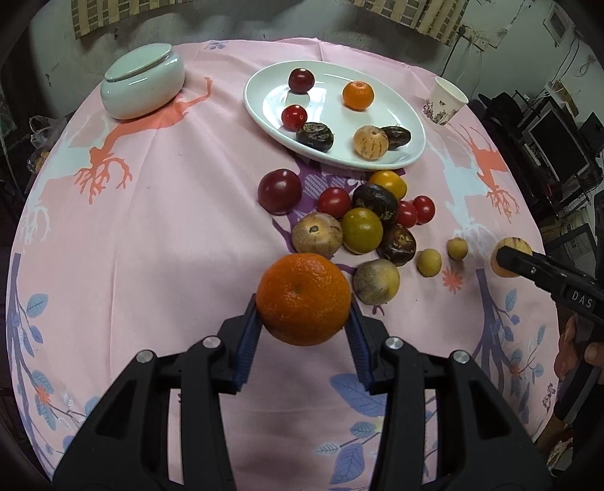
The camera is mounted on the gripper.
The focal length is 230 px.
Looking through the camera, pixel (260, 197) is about 19.9 cm away.
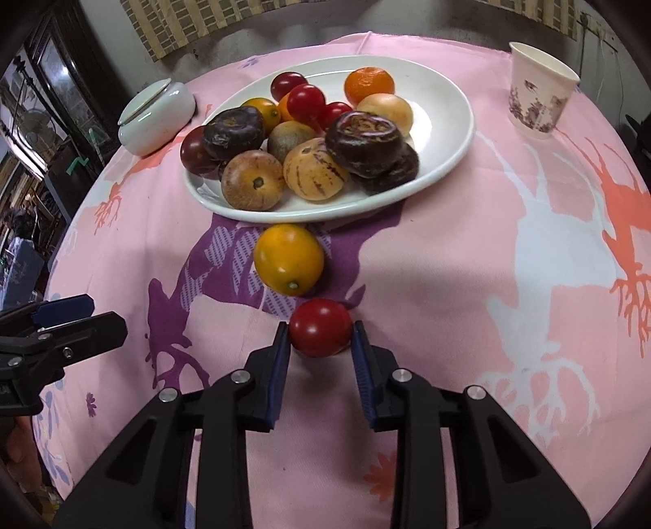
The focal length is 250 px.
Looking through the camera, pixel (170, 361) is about 13.9 cm away.
